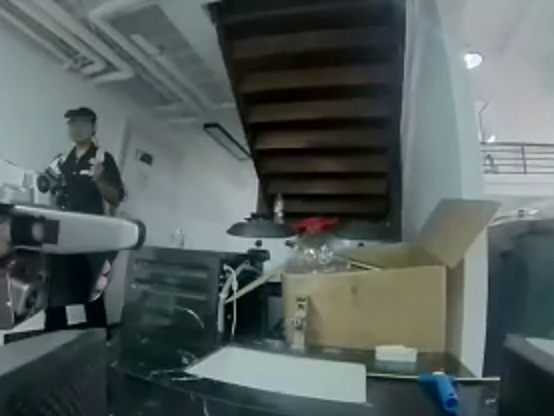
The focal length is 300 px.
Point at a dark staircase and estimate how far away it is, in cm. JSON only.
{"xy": [317, 81], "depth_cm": 216.6}
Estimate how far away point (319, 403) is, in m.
0.538
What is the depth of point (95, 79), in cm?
234.8
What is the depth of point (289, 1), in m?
1.828
